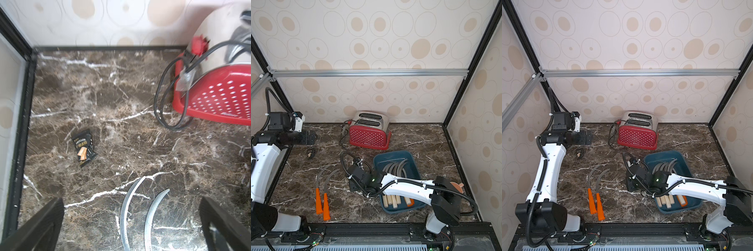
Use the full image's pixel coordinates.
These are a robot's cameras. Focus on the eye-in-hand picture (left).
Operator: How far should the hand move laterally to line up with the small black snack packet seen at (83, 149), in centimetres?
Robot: left 12.0 cm
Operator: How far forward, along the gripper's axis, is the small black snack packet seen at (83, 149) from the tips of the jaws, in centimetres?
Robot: 22.5 cm
